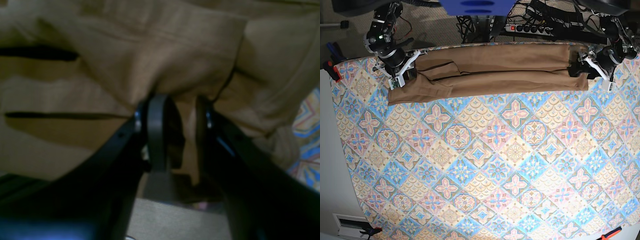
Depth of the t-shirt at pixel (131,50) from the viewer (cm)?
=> Estimated at 11.0 centimeters.
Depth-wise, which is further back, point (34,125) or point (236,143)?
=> It would be point (34,125).
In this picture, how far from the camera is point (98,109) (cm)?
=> Depth: 12.1 centimeters.
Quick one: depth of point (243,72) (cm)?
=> Its depth is about 10.4 centimeters.
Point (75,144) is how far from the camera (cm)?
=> Looks like 12.5 centimeters.
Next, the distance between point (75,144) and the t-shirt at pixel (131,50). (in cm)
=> roughly 7.0 centimeters
